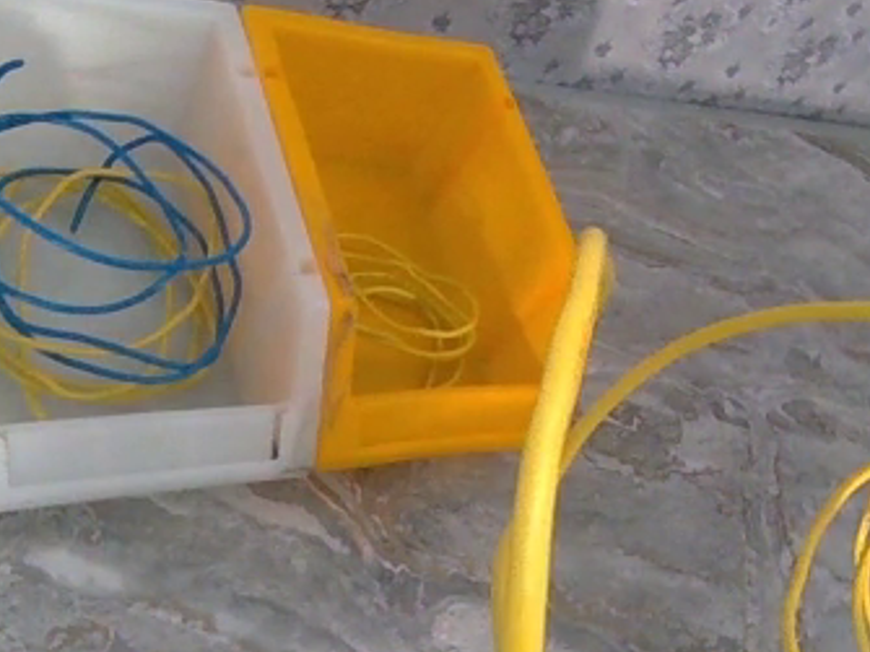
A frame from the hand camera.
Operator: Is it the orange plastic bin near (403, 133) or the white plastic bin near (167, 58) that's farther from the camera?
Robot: The orange plastic bin.
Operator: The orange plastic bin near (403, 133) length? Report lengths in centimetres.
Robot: 18.3 cm.
